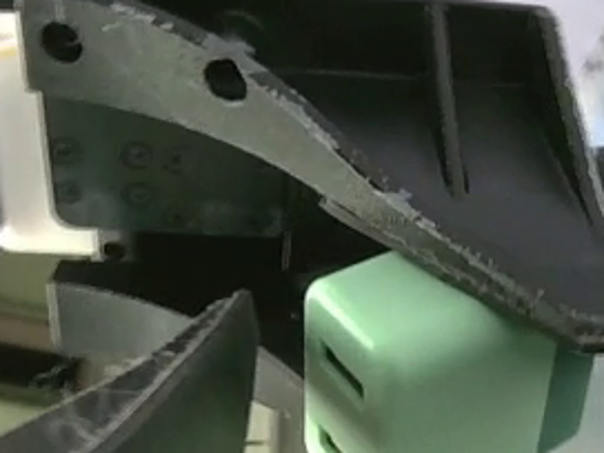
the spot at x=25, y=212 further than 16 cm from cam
Yes
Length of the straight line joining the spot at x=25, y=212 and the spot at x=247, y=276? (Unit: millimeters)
Roughly 55 mm.
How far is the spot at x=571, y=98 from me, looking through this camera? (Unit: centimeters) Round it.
The camera is 15 cm from the spot at x=571, y=98.
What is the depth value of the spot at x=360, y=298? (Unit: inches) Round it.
Maybe 5 in.
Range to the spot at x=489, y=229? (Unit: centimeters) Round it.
13 cm or so.
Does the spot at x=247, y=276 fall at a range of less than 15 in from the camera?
Yes
